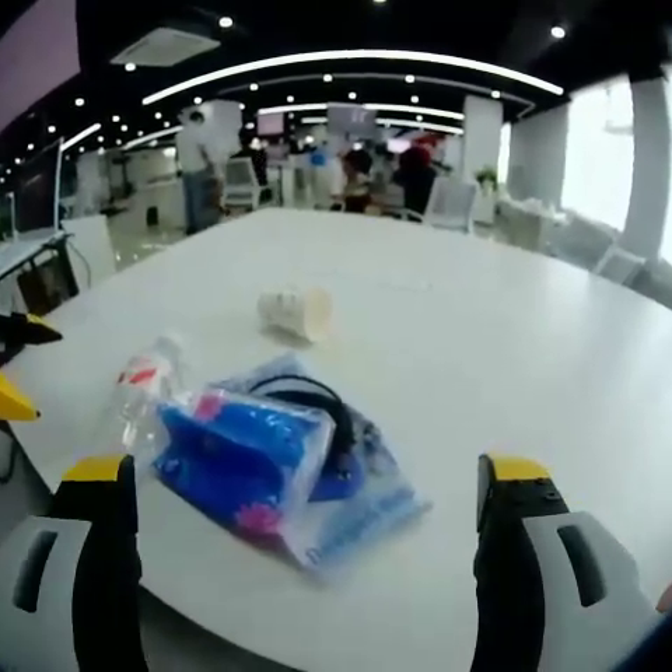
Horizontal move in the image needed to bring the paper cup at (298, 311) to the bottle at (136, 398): left.
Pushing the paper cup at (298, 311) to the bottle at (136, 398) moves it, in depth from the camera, closer
